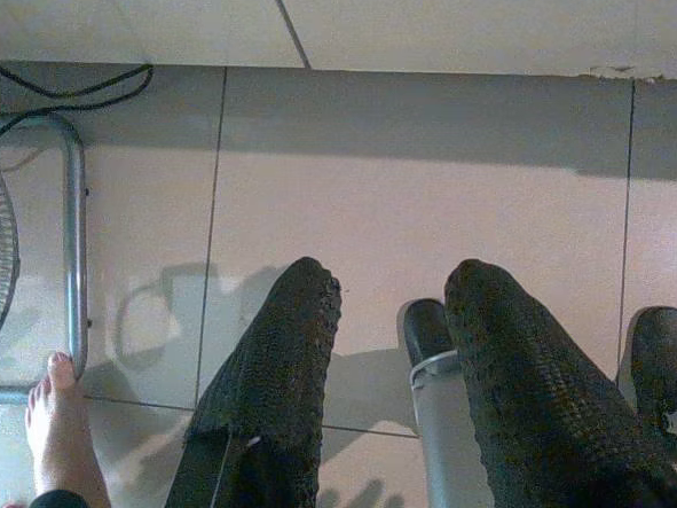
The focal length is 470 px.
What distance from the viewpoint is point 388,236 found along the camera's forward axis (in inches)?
26.19

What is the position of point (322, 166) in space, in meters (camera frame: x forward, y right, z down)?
(0.683, -0.023, -0.127)

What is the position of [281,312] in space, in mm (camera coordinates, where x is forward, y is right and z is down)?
(77, -9, 10)

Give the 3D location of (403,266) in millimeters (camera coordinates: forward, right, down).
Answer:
(661, 93, 18)

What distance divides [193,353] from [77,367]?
17.3 cm

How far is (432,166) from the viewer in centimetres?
65.8

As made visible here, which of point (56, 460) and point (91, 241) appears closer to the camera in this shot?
point (56, 460)

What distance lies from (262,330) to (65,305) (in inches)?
30.13

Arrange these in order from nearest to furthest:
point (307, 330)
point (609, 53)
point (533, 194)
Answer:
1. point (307, 330)
2. point (609, 53)
3. point (533, 194)

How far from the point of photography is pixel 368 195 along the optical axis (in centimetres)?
67.2

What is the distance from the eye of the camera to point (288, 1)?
1.546ft

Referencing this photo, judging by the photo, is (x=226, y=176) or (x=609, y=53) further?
(x=226, y=176)

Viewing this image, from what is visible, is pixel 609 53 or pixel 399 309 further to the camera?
pixel 399 309

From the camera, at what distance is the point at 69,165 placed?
0.719 m

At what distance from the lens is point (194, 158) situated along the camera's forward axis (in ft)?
2.333

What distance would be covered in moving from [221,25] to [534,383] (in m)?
0.571

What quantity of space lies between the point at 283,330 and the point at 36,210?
0.810 meters

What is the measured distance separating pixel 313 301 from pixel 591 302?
63.6 cm

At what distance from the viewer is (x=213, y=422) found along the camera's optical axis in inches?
2.46

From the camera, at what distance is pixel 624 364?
60.2 cm

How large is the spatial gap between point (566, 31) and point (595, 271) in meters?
0.312

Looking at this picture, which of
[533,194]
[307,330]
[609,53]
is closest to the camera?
[307,330]

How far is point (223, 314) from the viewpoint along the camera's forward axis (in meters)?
0.698
